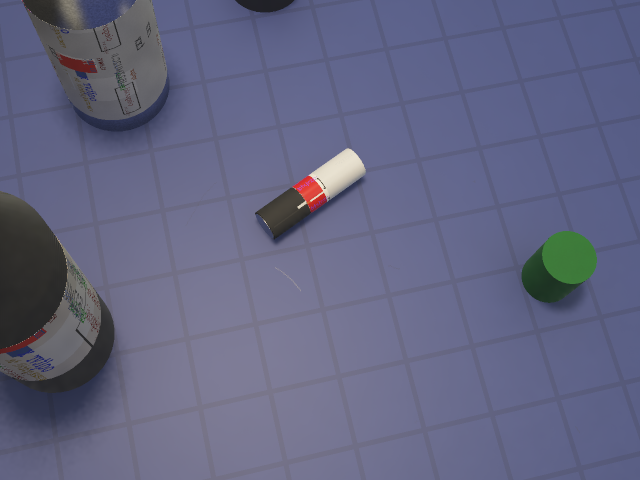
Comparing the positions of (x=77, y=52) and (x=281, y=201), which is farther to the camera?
(x=281, y=201)

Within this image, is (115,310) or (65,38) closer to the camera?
(65,38)

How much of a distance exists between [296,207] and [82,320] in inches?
5.41

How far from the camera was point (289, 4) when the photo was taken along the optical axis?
21.17 inches

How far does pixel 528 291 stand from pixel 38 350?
10.36 inches

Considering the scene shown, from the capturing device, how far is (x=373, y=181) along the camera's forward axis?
19.85 inches

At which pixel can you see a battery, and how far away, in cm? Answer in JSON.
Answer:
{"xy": [310, 193], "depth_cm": 48.0}

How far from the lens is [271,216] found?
1.557ft

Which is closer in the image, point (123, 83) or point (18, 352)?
point (18, 352)

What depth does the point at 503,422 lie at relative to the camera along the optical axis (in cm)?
46.5

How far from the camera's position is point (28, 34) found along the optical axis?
52.2 cm

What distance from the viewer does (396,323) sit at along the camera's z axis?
1.570 feet

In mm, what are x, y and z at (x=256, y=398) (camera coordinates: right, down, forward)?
(-34, 84, 462)

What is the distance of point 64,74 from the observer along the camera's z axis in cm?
45.2

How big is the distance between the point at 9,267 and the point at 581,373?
0.31 metres

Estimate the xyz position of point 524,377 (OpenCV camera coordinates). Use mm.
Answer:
(111, 74, 473)

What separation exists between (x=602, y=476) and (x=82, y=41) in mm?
342

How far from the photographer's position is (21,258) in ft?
1.04
